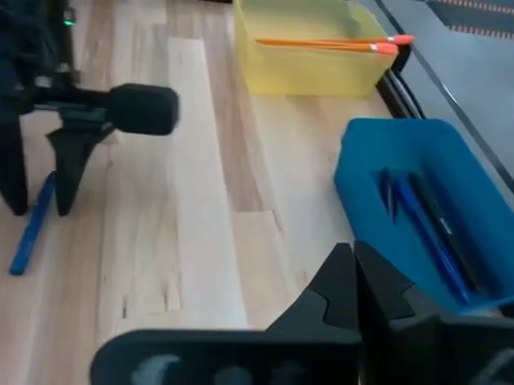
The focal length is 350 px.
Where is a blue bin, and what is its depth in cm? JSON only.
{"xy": [418, 145], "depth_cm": 37.8}
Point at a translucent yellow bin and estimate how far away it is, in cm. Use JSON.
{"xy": [283, 70], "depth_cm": 39.0}
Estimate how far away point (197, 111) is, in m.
0.37
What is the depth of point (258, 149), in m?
0.36
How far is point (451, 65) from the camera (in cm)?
245.1
